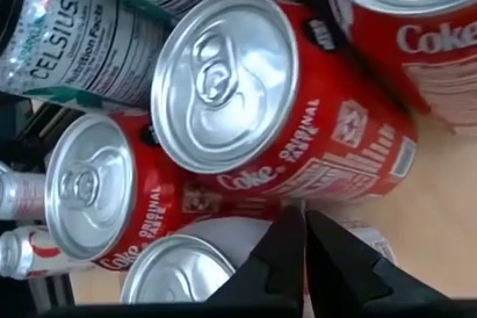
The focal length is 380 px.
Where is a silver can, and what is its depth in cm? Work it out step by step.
Pixel: (14, 188)
Opposite edges: (13, 172), (13, 219)
Apparent size = 219 - 172 = 47 px
Actual size ≈ 6.3 cm
Distance = focal length × actual size / apparent size = 380 × 6.3 / 47 = 50.9 cm
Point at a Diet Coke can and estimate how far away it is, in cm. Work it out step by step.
Pixel: (29, 258)
Opposite edges: (39, 227), (45, 275)
Apparent size = √((45 - 39)² + (275 - 227)²) = 48 px
Actual size ≈ 6.1 cm
Distance = focal length × actual size / apparent size = 380 × 6.1 / 48 = 48.3 cm
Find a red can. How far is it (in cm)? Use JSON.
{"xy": [124, 197], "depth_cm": 12.3}
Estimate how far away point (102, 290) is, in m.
0.540
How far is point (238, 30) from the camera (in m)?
0.103
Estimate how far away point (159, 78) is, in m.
0.118
